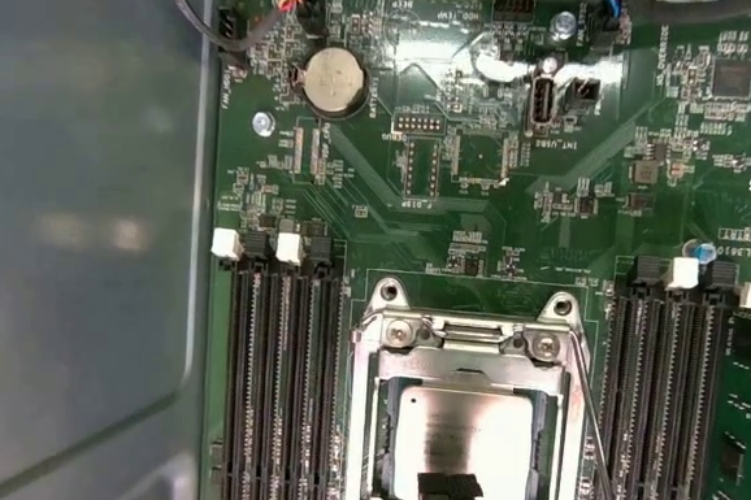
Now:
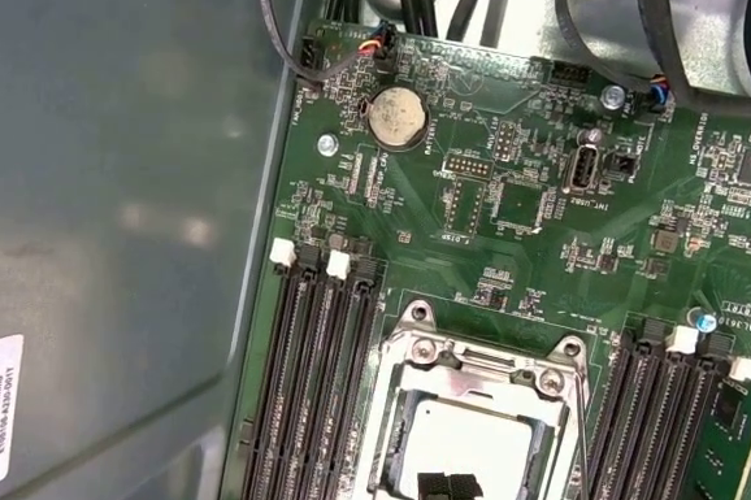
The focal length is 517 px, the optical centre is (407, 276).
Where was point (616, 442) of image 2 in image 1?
[627, 403]
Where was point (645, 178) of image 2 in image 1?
[611, 107]
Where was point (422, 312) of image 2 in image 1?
[393, 291]
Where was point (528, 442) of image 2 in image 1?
[530, 417]
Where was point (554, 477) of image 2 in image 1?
[565, 454]
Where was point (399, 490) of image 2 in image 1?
[395, 494]
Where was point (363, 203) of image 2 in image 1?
[310, 181]
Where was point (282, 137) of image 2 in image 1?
[213, 123]
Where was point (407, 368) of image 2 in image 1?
[384, 354]
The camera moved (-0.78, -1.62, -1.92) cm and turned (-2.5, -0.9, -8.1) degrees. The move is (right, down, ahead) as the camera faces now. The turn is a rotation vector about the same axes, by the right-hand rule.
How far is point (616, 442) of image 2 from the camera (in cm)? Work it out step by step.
In image 1: (627, 403)
Lens distortion: small
With the camera's turn undone = (627, 403) rotated by (2.5, 0.9, 8.1) degrees = (616, 410)
Parallax in y = 410 - 442 = -32 px
Pixels from centre = 410 - 276 = 134 px
Depth = (focal length * move down - pixels from centre * move ahead) / parallax = (517 * (-1.62) - 134 * (-1.92)) / (-32) = (-837.54 - (-257.28)) / (-32) = -580.26 / (-32) = 18.1 cm
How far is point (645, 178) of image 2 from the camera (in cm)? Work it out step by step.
In image 1: (611, 107)
Lens distortion: small
With the camera's turn undone = (611, 107) rotated by (2.5, 0.9, 8.1) degrees = (647, 112)
Parallax in y = 112 - 178 = -66 px
Pixels from centre = 112 - 276 = -164 px
Depth = (focal length * move down - pixels from centre * move ahead) / parallax = (517 * (-1.62) - (-164) * (-1.92)) / (-66) = (-837.54 - 314.88) / (-66) = -1152.42 / (-66) = 17.5 cm
